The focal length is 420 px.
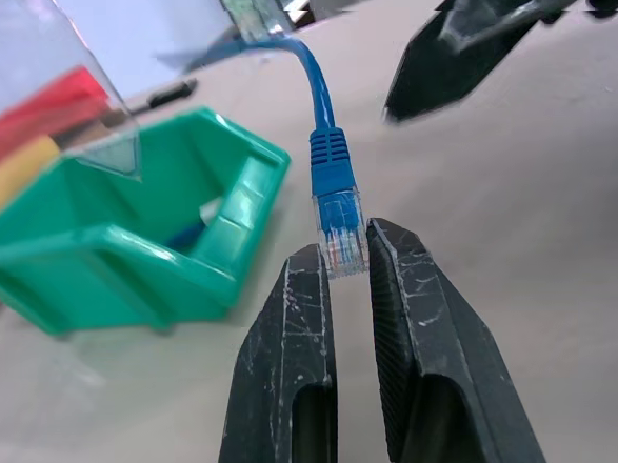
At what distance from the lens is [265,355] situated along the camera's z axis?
0.06 metres

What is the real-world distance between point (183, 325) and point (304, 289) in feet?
0.58

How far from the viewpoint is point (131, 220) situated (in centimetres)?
30.9

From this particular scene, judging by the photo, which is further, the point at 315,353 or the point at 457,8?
the point at 457,8

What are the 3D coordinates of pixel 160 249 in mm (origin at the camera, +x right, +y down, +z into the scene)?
(-68, 8, 191)

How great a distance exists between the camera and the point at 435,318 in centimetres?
6.4

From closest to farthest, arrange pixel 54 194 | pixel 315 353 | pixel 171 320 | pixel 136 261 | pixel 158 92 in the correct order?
1. pixel 315 353
2. pixel 136 261
3. pixel 171 320
4. pixel 54 194
5. pixel 158 92

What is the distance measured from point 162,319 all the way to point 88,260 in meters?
0.05

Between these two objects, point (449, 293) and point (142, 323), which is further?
point (142, 323)

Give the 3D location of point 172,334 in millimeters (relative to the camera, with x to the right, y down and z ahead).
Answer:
(-75, 57, 228)

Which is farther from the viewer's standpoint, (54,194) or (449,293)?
(54,194)

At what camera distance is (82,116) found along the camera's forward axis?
1.510 ft

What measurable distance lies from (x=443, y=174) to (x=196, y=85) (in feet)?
1.73

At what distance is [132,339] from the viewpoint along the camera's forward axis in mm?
241

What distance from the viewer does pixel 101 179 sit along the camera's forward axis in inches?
11.94

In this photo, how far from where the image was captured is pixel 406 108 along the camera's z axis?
14.3 centimetres

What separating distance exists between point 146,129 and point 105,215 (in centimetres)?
7.8

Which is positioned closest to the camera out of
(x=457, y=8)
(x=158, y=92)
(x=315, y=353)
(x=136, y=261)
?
(x=315, y=353)

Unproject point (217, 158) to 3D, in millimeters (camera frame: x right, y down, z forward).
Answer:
(-60, -48, 272)

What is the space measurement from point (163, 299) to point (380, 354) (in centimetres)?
16.9

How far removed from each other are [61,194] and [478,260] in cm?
27.5

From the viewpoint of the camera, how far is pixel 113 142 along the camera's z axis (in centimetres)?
28.2

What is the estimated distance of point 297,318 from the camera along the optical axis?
0.07 metres
